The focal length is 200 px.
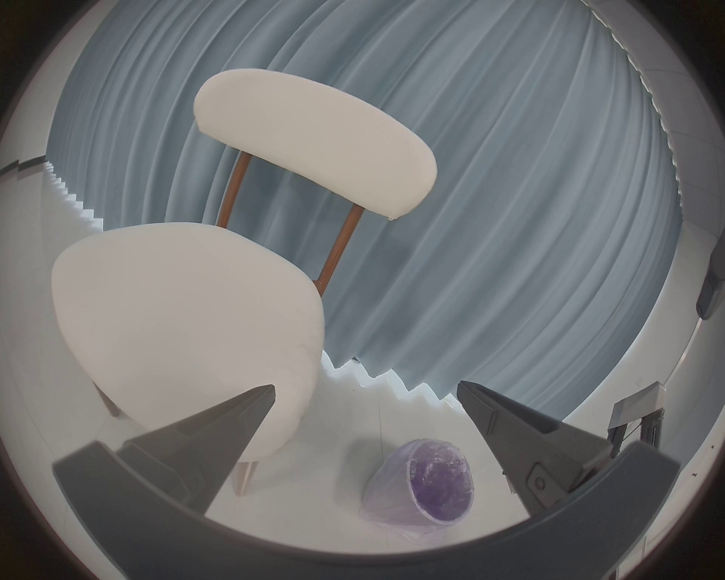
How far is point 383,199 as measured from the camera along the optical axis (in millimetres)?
315

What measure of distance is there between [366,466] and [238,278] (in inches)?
25.93

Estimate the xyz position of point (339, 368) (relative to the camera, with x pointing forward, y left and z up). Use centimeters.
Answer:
(81.0, 9.8, -34.2)

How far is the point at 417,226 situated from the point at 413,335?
1.222ft

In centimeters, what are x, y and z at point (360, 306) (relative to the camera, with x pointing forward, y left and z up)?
(69.2, 0.8, -6.0)

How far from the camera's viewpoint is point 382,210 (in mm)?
328

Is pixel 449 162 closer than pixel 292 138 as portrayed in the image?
No

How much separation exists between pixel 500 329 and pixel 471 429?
60.7cm

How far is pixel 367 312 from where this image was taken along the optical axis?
2.161 feet

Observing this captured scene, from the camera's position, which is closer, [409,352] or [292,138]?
[292,138]

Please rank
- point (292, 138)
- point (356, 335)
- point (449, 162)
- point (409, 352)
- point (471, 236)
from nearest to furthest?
point (292, 138) < point (449, 162) < point (471, 236) < point (356, 335) < point (409, 352)

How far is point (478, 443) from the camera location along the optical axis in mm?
779

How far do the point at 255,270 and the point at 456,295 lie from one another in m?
0.688

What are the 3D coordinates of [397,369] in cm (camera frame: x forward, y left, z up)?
(87.5, -16.7, -37.3)

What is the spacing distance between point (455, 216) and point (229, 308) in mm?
644

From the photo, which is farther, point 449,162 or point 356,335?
point 356,335

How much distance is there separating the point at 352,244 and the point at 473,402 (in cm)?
53.3

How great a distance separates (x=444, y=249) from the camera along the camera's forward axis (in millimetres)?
613

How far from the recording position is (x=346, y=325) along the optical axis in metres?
0.727

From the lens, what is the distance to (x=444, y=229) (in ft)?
1.964

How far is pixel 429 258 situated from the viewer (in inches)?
25.38

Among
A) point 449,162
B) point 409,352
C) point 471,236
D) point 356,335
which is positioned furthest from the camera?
point 409,352

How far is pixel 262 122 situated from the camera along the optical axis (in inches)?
9.89
